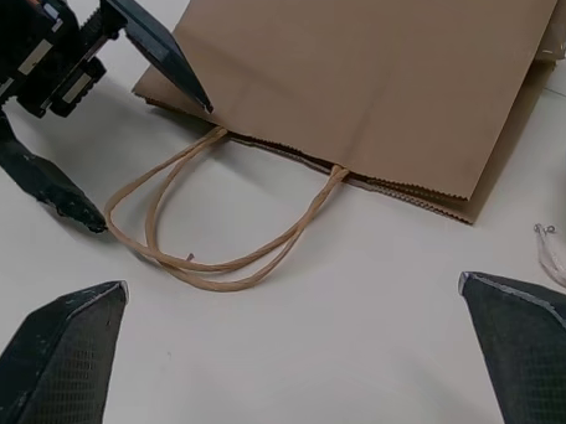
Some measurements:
how far away is the spot at pixel (473, 127) from the camera in this shot
(in centimeters) Digits only.
23
How far from the camera would you say the spot at pixel (130, 94) is, in centimeters? Digits only.
30
If you measured from the camera, how much farther would the spot at pixel (328, 118) be than the spot at pixel (508, 295), in centimeters? Digits only.
16
Which is nearer to us in this shot, the spot at pixel (13, 88) or the spot at pixel (143, 133)?
spot at pixel (13, 88)
How far is the spot at pixel (323, 207) from me, looking through this camera, in centimeters? Digits only.
24
